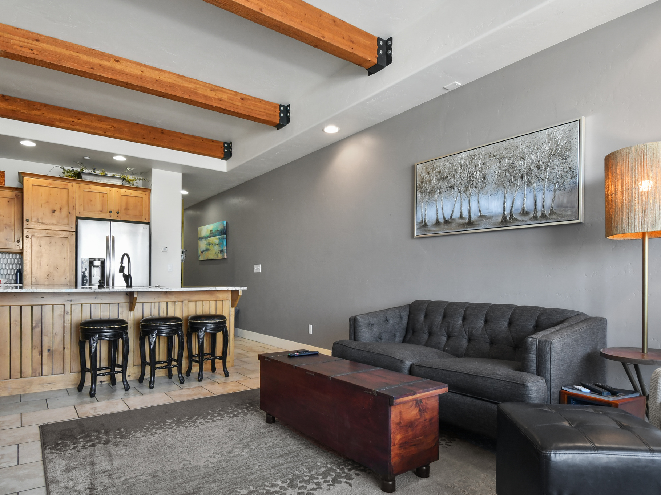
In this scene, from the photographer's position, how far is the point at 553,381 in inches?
92.3

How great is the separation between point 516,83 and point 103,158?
17.5ft

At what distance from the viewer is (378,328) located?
3674mm

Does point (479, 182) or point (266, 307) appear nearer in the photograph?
point (479, 182)

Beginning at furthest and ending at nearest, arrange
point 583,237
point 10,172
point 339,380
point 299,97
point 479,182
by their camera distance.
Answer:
1. point 10,172
2. point 299,97
3. point 479,182
4. point 583,237
5. point 339,380

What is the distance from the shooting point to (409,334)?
12.3ft

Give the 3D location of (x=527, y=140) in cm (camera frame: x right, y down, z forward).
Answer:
(150, -82, 325)

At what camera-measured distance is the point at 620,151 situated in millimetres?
2402

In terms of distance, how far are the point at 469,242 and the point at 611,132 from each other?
1.30m

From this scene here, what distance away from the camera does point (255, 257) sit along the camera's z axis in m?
6.92

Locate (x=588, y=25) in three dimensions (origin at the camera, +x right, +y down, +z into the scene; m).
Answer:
(1.75, -1.51, 2.89)

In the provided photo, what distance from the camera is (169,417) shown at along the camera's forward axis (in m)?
3.02

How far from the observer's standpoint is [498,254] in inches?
136

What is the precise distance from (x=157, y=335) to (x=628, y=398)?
3.73m

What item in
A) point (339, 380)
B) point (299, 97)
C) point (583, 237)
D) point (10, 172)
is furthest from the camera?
point (10, 172)

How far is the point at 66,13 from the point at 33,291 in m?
2.30

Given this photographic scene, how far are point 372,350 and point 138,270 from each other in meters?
4.34

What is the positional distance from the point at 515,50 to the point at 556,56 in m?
0.29

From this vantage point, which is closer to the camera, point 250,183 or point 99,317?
point 99,317

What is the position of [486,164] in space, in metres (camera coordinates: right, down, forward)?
(1.29, -0.69, 3.52)

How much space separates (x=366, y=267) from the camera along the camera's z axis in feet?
15.7

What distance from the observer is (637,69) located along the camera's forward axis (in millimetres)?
2743

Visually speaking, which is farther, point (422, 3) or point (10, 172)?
point (10, 172)
